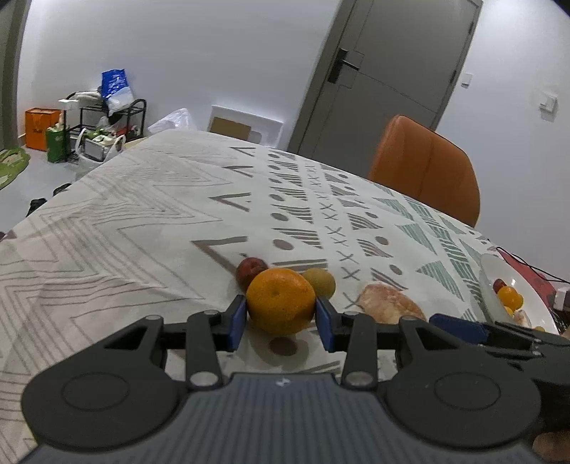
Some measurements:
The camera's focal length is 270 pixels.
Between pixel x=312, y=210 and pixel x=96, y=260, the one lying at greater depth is pixel x=312, y=210.
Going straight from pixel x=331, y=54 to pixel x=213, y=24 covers 73 cm.
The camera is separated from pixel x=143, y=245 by 18 cm.
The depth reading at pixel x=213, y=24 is 116 cm.
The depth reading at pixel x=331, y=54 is 127 cm.
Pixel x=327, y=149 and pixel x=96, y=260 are 164 cm apart.
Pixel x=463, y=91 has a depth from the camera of 119 cm.
